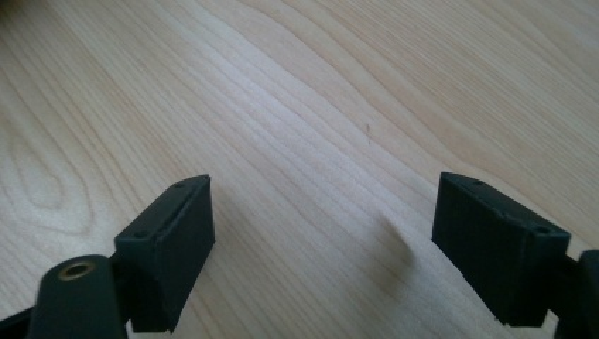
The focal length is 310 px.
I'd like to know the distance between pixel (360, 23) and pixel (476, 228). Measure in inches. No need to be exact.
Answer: Around 5in.
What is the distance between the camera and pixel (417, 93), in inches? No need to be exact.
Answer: Around 6in.
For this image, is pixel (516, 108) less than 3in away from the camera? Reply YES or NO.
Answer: NO.
